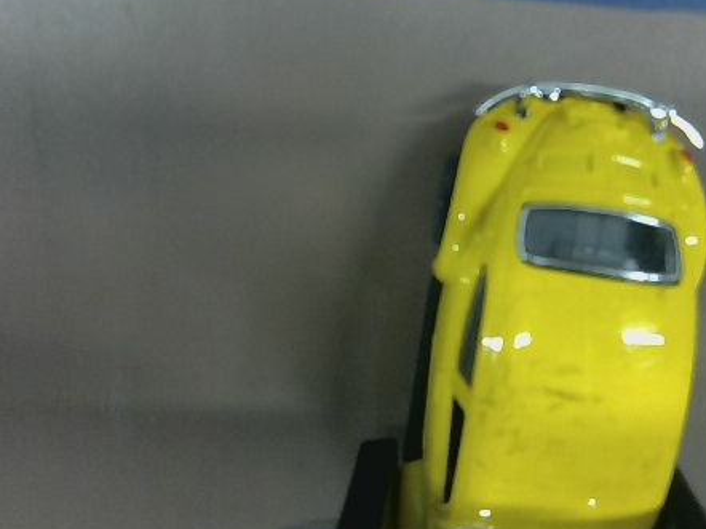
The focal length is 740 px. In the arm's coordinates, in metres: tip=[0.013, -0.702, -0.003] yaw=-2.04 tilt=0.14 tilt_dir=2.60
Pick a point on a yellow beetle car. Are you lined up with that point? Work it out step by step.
Yellow beetle car: at (555, 379)
Where the gripper would land: (507, 474)
Error right in the picture ≈ 0.004 m
Error up in the picture ≈ 0.043 m
Picture right, in the arm's axes = (cos(yaw), sin(yaw)) = (cos(-2.04), sin(-2.04)) = (-0.452, -0.892)
Picture up, in the arm's axes = (-sin(yaw), cos(yaw)) = (0.892, -0.452)
Move = error right * picture right + error up * picture up = 0.004 * (-0.452, -0.892) + 0.043 * (0.892, -0.452) = (0.037, -0.023) m
Target = tip + move = (0.013, -0.702) + (0.037, -0.023) = (0.050, -0.725) m
Length of the move = sqrt(0.037^2 + (-0.023)^2) = 0.044 m
Lined up (within 0.02 m)? 0.044 >= 0.02, so no
